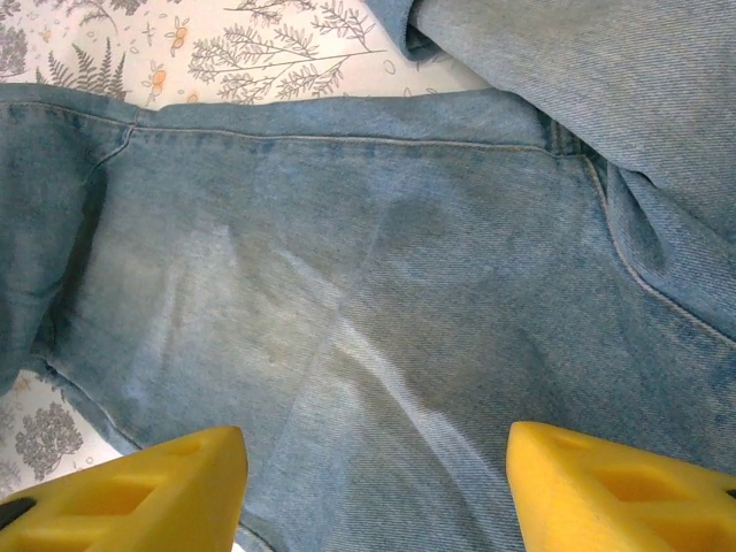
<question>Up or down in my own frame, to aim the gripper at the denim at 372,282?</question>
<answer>down</answer>
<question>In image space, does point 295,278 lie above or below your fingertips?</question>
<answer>above</answer>
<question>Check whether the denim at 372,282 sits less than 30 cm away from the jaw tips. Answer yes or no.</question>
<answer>yes</answer>
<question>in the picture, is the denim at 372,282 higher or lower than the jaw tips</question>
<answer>higher</answer>
